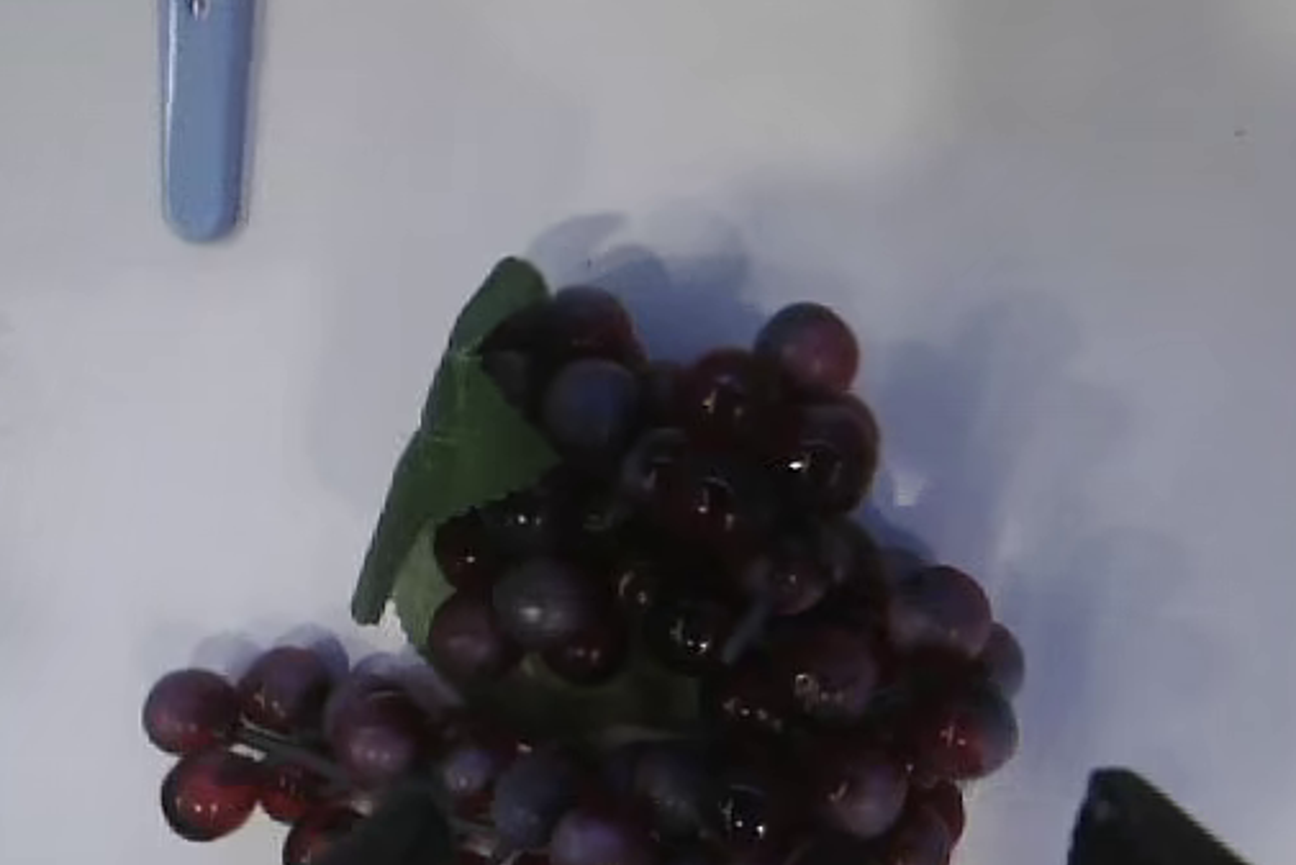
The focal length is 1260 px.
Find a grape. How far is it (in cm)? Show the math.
Pixel: (188, 712)
Endpoints: (180, 670), (199, 747)
Size in the image = √((199 − 180)² + (747 − 670)²) = 79 px
Actual size ≈ 1.7 cm
Depth = focal length × actual size / size in the image = 1260 × 1.7 / 79 = 27.1 cm
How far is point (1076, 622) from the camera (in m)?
0.26
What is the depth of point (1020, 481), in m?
0.26
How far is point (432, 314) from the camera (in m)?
0.27
